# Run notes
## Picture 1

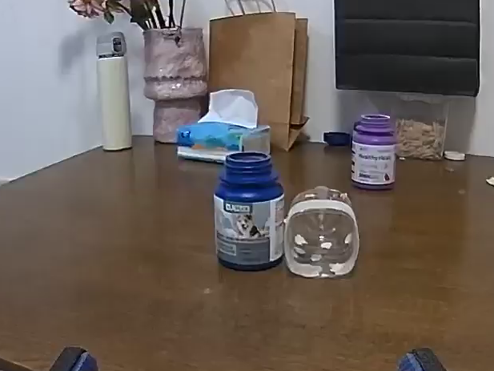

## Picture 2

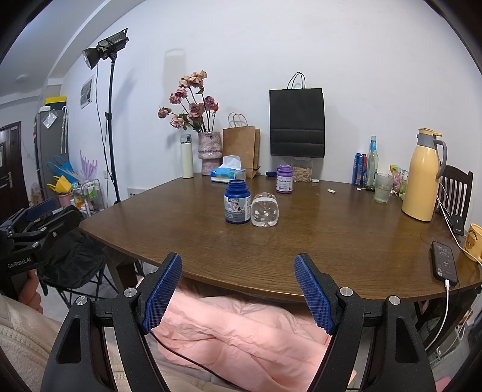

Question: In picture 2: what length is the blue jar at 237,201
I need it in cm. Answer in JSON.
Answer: {"estimate_cm": 10.6}

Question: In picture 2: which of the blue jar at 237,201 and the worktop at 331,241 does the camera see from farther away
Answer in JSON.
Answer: {"estimate": "blue jar"}

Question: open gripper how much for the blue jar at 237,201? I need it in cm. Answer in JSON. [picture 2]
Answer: {"estimate_cm": 6.3}

